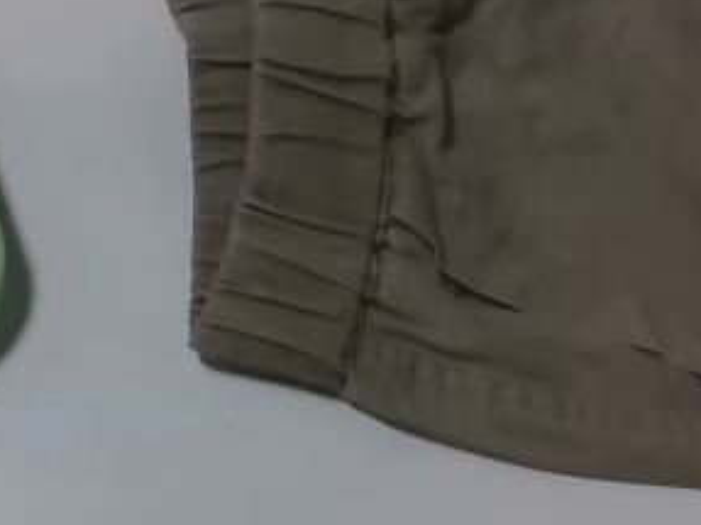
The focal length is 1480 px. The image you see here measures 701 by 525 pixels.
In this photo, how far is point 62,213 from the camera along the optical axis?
0.418 meters

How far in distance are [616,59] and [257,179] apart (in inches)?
4.89

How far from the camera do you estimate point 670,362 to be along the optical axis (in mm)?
407

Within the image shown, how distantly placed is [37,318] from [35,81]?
8.5 cm

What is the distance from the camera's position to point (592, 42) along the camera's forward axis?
1.521 feet

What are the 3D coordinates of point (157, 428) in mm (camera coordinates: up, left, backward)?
(-43, 50, -382)

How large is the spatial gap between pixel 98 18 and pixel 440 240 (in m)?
0.132

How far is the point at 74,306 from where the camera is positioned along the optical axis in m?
0.401

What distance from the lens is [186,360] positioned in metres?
0.395

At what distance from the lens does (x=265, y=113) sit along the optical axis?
415 mm

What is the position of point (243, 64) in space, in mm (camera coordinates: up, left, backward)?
(57, 31, -427)

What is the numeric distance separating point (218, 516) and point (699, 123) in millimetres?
189

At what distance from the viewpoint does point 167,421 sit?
0.384 m

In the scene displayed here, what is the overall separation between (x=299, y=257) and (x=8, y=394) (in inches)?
3.38

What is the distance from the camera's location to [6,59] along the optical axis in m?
0.448

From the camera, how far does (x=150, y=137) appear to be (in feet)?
1.432

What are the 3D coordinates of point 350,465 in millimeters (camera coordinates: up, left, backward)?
(-52, 0, -383)

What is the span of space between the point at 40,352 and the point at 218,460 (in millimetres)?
57
